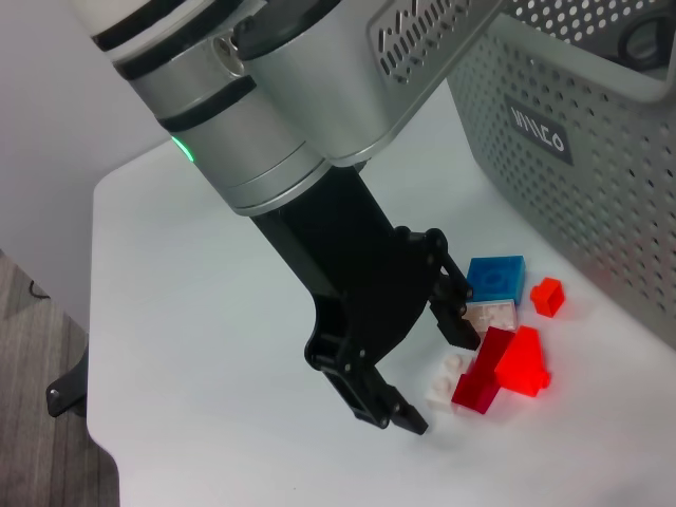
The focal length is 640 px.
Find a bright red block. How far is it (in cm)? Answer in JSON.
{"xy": [547, 296], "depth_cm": 34.8}
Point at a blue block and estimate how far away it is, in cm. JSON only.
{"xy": [496, 279], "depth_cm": 37.7}
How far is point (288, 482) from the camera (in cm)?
34.9
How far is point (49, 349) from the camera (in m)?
1.785
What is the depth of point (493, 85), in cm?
33.1
